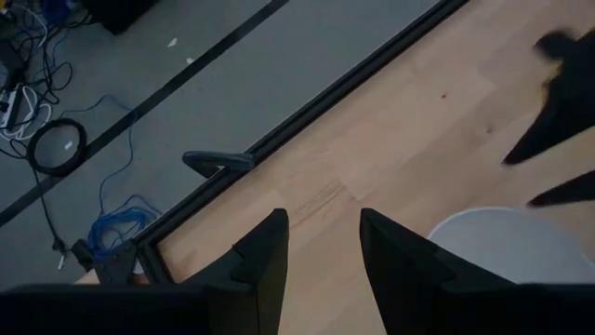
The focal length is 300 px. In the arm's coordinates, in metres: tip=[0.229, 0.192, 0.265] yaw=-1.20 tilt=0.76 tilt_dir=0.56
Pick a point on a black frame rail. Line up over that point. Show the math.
Black frame rail: pixel (224, 167)
Where the gripper would land: (349, 272)
Gap right in the image ≈ -0.159 m
Gap up in the image ≈ 0.137 m
Image right, in the arm's axes = (cos(yaw), sin(yaw)) = (cos(-1.20), sin(-1.20)) = (0.362, -0.932)
Image up, in the arm's axes = (-sin(yaw), cos(yaw)) = (0.932, 0.362)
Move = gap right × image right + gap up × image up = -0.159 × (0.362, -0.932) + 0.137 × (0.932, 0.362) = (0.070, 0.198) m
Target = tip + move = (0.229, 0.192) + (0.070, 0.198) = (0.299, 0.390) m
Length of the move = √(0.070² + 0.198²) = 0.210 m
Lined up before the move (within 0.02 m)? 0.210 ≥ 0.02, so no
